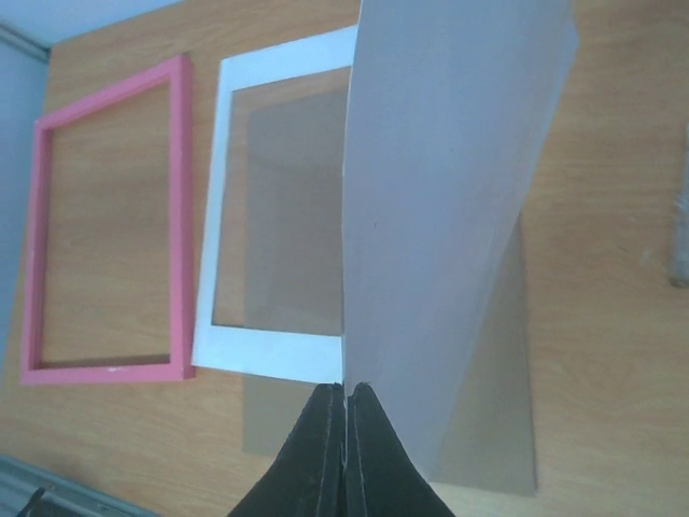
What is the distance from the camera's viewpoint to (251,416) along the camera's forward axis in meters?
0.478

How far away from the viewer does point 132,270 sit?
1.937ft

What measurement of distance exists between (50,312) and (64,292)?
4.3 centimetres

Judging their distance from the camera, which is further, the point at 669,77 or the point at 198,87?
the point at 198,87

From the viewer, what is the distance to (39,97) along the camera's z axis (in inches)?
30.87

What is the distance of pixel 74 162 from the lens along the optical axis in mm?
679

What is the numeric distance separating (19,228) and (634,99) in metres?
0.924

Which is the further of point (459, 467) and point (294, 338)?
point (294, 338)

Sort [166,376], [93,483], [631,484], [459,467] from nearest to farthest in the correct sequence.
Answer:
[631,484], [459,467], [166,376], [93,483]

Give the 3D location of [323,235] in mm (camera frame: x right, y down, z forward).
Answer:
(-20, -22, 465)

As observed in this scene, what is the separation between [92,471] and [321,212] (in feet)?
1.586

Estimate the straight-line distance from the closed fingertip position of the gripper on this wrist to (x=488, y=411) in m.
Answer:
0.324

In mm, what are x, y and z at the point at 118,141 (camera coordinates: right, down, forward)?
(-338, -173, 638)

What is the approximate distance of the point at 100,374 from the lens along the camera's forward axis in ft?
1.859

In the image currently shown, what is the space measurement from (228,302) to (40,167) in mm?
458

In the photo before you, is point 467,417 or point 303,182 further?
point 303,182

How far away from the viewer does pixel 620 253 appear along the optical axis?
1.137 feet

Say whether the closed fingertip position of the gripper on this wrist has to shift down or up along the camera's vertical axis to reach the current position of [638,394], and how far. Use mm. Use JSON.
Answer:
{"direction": "down", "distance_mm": 76}

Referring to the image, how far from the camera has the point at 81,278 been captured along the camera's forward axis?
63.7 cm

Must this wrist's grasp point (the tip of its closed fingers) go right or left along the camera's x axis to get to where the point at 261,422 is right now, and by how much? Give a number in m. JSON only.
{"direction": "left", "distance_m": 0.090}

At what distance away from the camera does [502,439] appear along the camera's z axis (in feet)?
1.200

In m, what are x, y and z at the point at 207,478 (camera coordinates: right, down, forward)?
(-0.158, 0.262, 0.493)

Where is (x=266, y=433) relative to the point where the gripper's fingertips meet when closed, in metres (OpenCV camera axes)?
(-0.084, 0.163, 0.372)

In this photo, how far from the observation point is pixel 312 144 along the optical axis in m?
0.486

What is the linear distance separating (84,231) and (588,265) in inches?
26.50

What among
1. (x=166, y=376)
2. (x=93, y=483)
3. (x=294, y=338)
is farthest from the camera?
(x=93, y=483)

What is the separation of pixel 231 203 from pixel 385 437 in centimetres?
49.2
